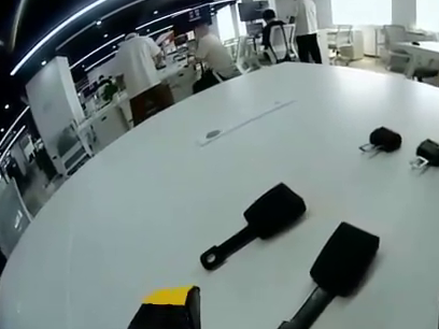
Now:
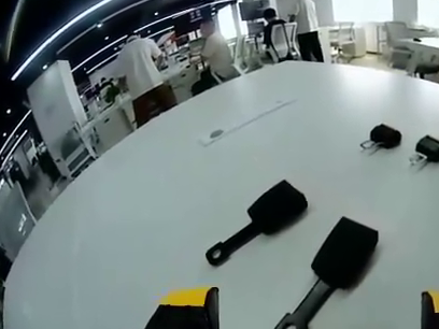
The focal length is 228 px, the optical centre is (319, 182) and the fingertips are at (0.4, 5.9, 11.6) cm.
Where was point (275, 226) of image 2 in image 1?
[272, 230]
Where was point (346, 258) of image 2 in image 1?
[346, 265]
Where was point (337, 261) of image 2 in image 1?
[336, 268]
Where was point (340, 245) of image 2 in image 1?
[340, 251]
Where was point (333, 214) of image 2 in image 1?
[332, 219]
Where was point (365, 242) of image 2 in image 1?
[365, 248]
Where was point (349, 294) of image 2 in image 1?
[348, 301]
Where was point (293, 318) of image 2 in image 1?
[290, 326]
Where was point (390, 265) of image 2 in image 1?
[391, 271]
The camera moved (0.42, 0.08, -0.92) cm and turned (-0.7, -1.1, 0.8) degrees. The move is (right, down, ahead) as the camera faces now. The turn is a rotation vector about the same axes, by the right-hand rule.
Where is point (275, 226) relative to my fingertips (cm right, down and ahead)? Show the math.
In image 1: (272, 230)
Lens distortion: small
Corrected for the turn = (272, 230) rotated by (0.7, 1.1, -0.8) degrees = (277, 228)
Shift in x = 277 - 275 = 2 px, too small to triangulate
Depth: about 28.6 cm
Right of the camera: about -5.6 cm
Down from the camera: about 5.7 cm
Offset = (right, down, depth) - fingertips = (-5.6, 5.7, 28.6) - (0.4, 5.9, 11.6) = (-6.0, -0.2, 17.0) cm
If I closed now, would that point be between the fingertips? no
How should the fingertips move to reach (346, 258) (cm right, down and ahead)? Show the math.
In image 1: (346, 265)
Lens distortion: small
Corrected for the turn = (346, 265) rotated by (0.7, 1.1, -0.8) degrees = (351, 262)
Shift in x = 351 - 346 = 5 px, too small to triangulate
Depth: about 22.5 cm
Right of the camera: about 2.8 cm
Down from the camera: about 7.9 cm
Offset = (right, down, depth) - fingertips = (2.8, 7.9, 22.5) - (0.4, 5.9, 11.6) = (2.4, 2.0, 10.9) cm
If I closed now, would that point be between the fingertips? no
